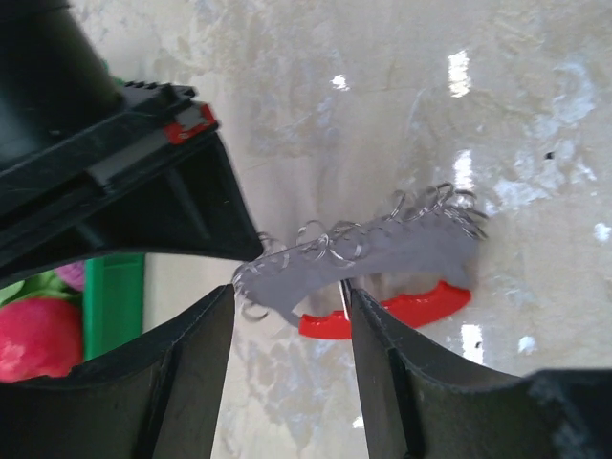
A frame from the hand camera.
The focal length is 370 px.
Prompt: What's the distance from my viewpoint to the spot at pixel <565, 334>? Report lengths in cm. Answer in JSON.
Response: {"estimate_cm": 19.5}

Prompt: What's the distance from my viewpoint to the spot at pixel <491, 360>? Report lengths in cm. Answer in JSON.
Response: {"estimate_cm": 21.4}

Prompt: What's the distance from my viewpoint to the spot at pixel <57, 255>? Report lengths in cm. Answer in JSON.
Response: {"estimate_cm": 13.8}

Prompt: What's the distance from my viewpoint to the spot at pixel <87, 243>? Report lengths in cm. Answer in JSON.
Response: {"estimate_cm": 14.5}

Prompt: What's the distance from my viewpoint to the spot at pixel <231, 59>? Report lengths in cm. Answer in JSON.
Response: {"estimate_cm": 31.1}

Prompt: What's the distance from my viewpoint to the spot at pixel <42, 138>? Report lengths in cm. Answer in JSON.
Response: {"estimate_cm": 12.0}

